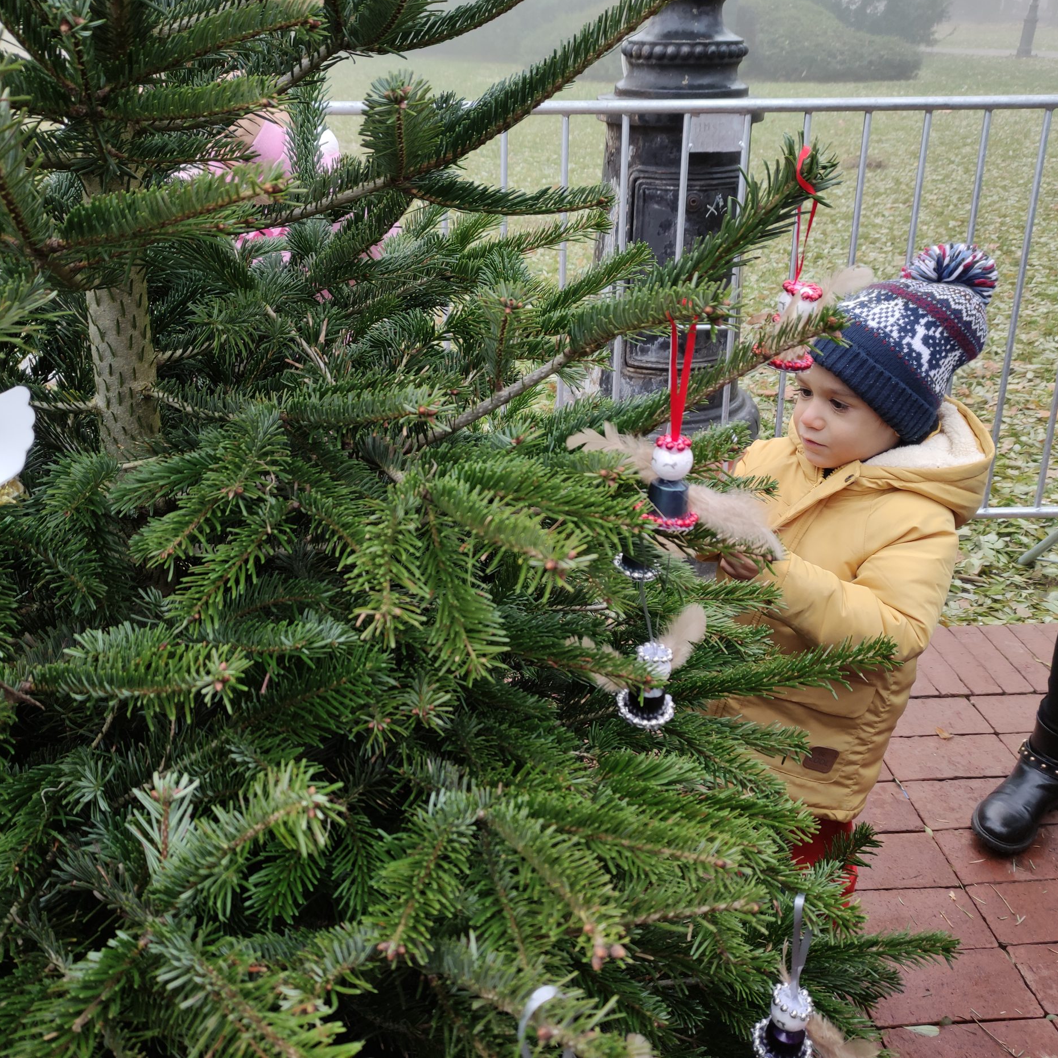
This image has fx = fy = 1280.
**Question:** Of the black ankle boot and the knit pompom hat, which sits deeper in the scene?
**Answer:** the black ankle boot

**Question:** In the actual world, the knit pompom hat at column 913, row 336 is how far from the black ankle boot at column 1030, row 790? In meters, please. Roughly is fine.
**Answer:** ~0.8 m

